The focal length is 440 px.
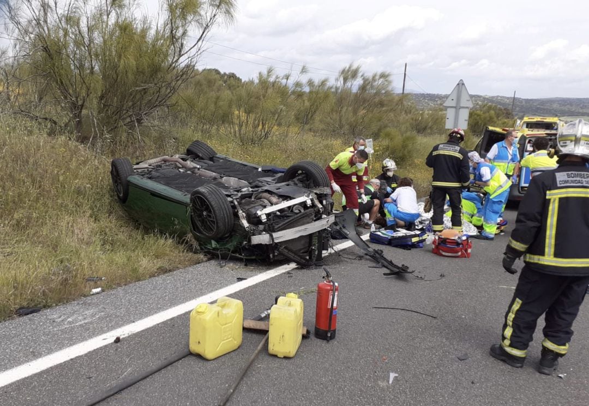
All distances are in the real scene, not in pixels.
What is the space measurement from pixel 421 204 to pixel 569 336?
5685 millimetres

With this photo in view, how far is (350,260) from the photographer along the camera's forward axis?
563cm

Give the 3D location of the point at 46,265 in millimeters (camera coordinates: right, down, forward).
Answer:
(-2451, 618, 4348)

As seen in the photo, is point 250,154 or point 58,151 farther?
point 250,154

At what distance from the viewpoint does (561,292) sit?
10.5 ft

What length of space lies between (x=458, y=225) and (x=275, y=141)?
649 cm

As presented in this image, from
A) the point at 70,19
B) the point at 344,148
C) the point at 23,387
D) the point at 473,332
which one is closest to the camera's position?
the point at 23,387

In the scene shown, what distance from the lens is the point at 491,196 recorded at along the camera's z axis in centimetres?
726

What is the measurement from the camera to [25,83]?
25.7ft

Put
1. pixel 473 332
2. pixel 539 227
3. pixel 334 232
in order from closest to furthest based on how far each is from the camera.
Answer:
pixel 539 227
pixel 473 332
pixel 334 232

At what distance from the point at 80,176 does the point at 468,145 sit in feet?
55.7

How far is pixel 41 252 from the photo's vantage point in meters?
4.70

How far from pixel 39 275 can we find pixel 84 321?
3.07 feet

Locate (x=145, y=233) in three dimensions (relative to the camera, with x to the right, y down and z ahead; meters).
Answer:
(-2.09, 0.42, 6.16)

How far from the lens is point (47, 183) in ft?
19.8

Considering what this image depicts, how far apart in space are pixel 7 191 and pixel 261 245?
339 cm

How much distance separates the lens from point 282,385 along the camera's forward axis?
281 centimetres

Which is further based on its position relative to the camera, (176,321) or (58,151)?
(58,151)

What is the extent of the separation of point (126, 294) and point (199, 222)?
1.38 meters

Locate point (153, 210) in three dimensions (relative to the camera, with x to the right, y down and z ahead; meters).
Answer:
(-1.86, 0.10, 5.81)

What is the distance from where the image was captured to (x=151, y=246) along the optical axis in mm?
5250

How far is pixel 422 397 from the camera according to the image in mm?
2775

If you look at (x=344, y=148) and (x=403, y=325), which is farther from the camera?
(x=344, y=148)
